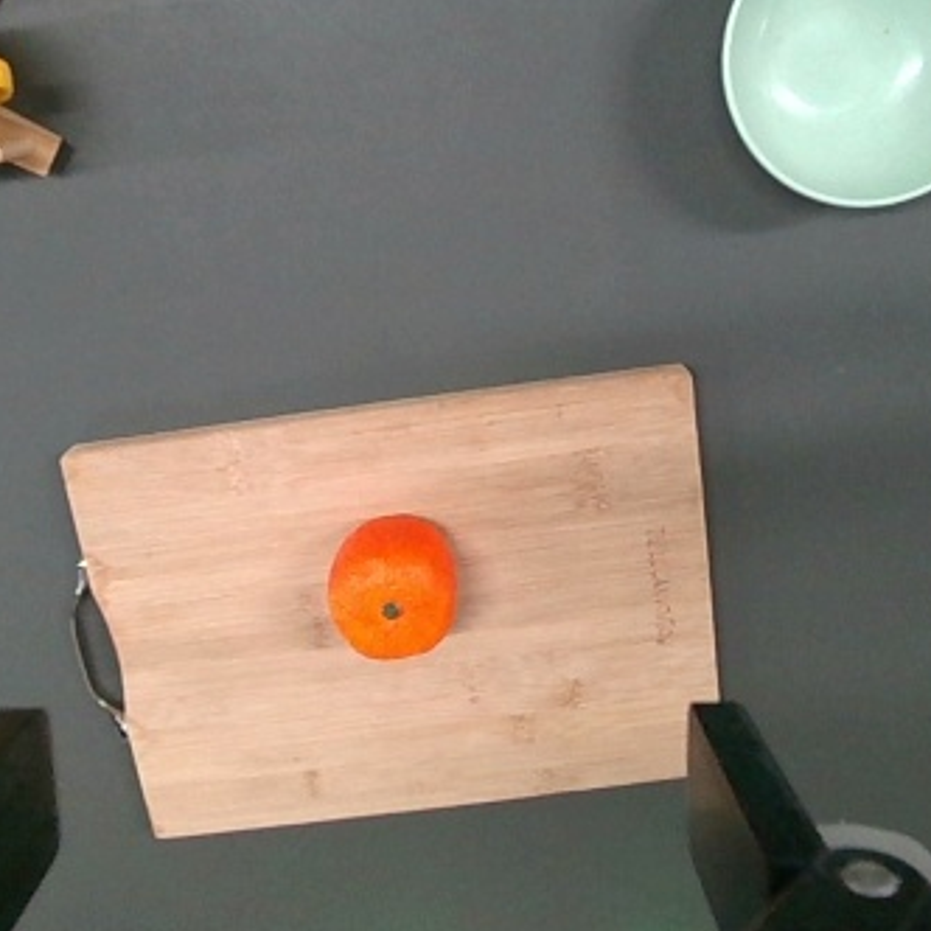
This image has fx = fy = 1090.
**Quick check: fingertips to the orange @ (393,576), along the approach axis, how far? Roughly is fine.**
I'd say 36 cm.

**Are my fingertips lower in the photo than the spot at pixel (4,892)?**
No.

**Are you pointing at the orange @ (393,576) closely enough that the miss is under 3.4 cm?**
no

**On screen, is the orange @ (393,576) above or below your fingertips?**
In the frame, the orange @ (393,576) is above the fingertips.

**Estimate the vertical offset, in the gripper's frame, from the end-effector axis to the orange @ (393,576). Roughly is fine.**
The gripper should go 7 cm down.

